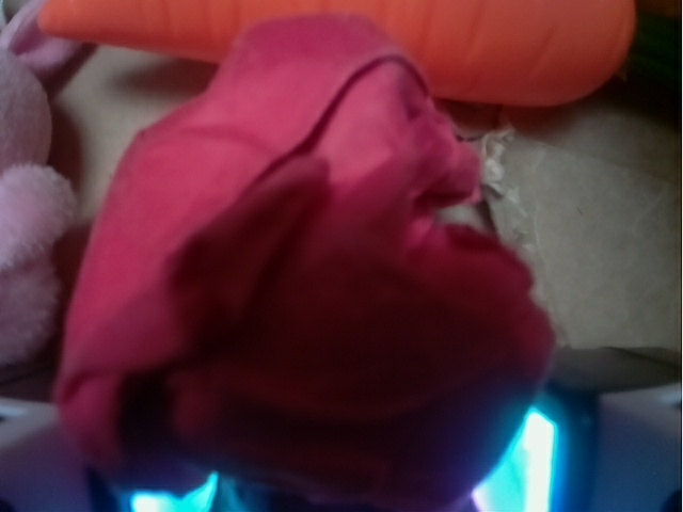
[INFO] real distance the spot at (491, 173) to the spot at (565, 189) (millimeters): 15
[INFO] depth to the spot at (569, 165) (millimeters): 65
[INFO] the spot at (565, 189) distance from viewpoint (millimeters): 65
